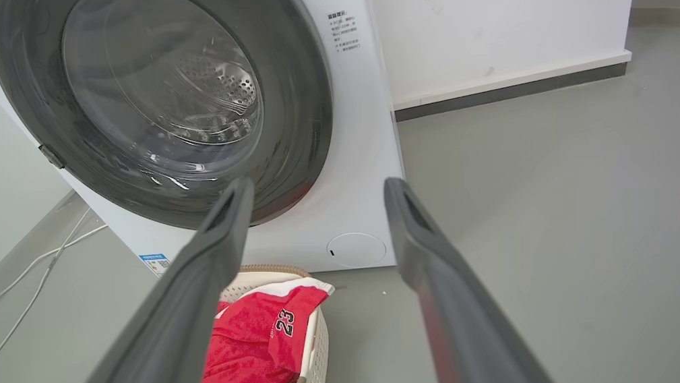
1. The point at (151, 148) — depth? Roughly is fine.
56 centimeters.
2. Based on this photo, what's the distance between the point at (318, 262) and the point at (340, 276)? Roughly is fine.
7 centimeters.
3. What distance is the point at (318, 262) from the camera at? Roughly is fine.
70 centimeters.
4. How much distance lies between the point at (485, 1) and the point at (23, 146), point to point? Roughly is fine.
159 centimeters.
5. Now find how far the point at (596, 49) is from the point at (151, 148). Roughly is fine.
118 centimeters.
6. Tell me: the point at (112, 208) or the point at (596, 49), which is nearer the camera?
The point at (112, 208).
